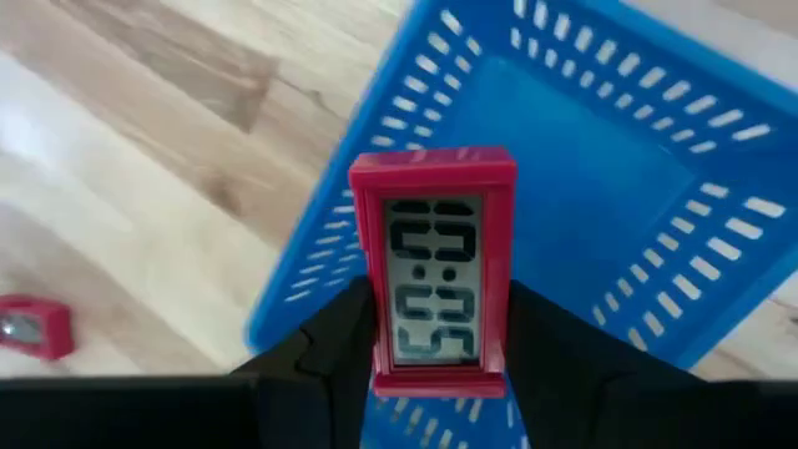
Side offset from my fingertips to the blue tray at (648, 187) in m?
right: 0.080
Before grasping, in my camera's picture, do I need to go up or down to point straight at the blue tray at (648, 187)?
up
